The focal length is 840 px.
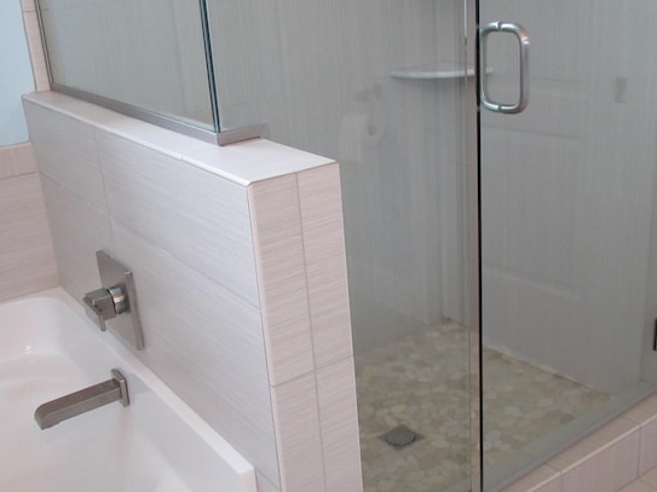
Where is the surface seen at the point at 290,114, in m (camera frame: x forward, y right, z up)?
(1.46, -0.07, 0.23)

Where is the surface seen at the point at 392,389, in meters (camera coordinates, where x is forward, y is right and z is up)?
(1.62, 0.12, -0.28)

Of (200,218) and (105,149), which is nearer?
(200,218)

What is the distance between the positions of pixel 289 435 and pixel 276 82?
594 millimetres

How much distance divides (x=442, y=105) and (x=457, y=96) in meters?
0.04

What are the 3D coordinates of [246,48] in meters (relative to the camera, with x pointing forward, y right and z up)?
(1.35, -0.13, 0.32)

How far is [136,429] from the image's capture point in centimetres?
163

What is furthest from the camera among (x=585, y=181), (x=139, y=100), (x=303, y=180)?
(x=585, y=181)

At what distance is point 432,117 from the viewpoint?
1655 millimetres

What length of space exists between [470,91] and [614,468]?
3.15ft

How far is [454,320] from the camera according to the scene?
5.58 ft

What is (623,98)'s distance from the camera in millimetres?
1821

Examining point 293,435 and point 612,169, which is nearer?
point 293,435

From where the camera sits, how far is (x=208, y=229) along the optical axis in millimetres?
1250

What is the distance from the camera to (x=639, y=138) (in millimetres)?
1870

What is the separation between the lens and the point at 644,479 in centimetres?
198

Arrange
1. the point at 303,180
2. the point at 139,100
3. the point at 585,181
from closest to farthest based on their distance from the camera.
1. the point at 303,180
2. the point at 139,100
3. the point at 585,181

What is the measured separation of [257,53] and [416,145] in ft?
1.39

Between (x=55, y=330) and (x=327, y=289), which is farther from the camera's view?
(x=55, y=330)

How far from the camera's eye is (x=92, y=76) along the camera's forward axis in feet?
5.67

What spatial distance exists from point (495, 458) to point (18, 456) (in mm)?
1007

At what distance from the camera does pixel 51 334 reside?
199cm

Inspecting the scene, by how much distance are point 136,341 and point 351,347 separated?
21.4 inches
